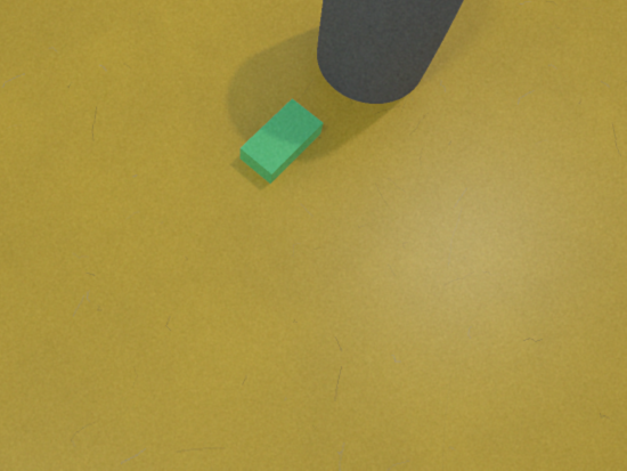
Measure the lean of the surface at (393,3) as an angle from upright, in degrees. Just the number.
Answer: 1
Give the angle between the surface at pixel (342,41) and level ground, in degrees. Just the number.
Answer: 88
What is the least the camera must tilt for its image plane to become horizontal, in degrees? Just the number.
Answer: 22
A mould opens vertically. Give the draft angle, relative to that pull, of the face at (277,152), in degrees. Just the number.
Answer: 90
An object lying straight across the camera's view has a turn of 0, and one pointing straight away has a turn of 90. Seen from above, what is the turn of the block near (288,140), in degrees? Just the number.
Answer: 50
